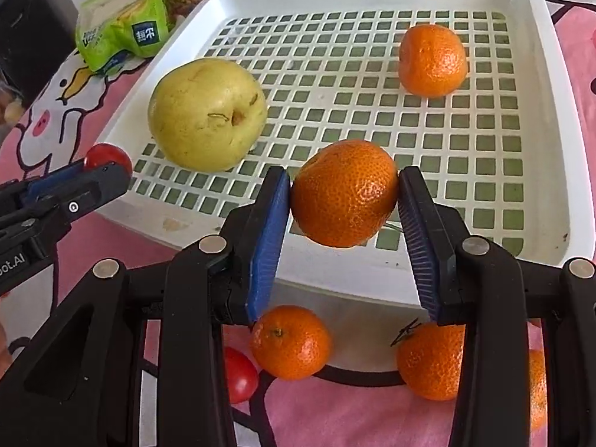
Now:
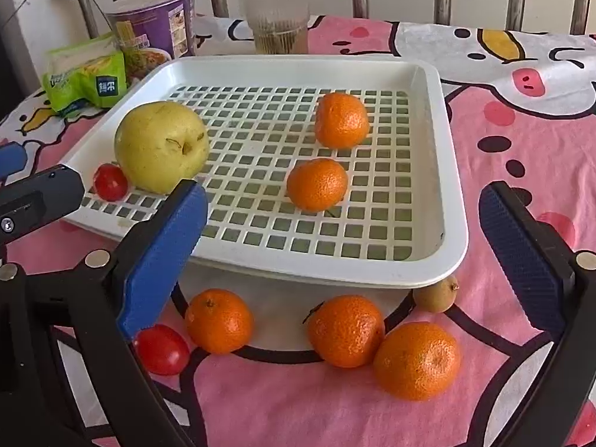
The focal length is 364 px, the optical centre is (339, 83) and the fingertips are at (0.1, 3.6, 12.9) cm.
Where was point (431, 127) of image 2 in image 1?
[544, 66]
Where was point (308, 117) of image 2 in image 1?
[387, 50]
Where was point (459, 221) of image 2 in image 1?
[585, 203]
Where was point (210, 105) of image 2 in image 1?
[267, 42]
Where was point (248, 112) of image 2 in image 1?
[313, 47]
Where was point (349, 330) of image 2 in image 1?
[446, 367]
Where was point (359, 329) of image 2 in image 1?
[457, 364]
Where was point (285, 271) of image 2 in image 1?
[367, 295]
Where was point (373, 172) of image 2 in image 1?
[475, 130]
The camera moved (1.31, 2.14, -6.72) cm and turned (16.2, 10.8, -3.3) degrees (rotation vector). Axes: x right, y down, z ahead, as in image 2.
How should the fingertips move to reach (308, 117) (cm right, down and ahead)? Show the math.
In image 1: (387, 50)
Lens distortion: small
With the camera's turn undone = (387, 50) rotated by (-16.2, -10.8, 3.3) degrees = (317, 155)
Shift in y = 155 − 117 = 38 px
Pixels from centre = 155 − 83 = 72 px
Depth = (focal length × move down − pixels from centre × move ahead) ÷ shift = (364 × 2.14 − 72 × (-6.72)) ÷ 38 = (778.96 − (-483.84)) ÷ 38 = 1262.8 ÷ 38 = 33.2 cm
Right of the camera = (x − centre x) × depth ÷ focal length = (308 − 339) × 33.2 ÷ 364 = -2.8 cm
Down from the camera = (y − centre y) × depth ÷ focal length = (117 − 83) × 33.2 ÷ 364 = 3.1 cm
From the fingertips = (right, down, depth) − fingertips = (-2.8, 3.1, 33.2) − (0.1, 3.6, 12.9) = (-2.9, -0.5, 20.3) cm
Between the fingers? no
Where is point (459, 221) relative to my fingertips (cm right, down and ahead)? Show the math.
In image 1: (585, 203)
Lens distortion: too large to triangulate
Estimated depth ≈ 18.9 cm
Right of the camera ≈ 6.9 cm
Down from the camera ≈ 7.8 cm
From the fingertips = (right, down, depth) − fingertips = (6.9, 7.8, 18.9) − (0.1, 3.6, 12.9) = (6.8, 4.2, 6.0) cm
Between the fingers? no
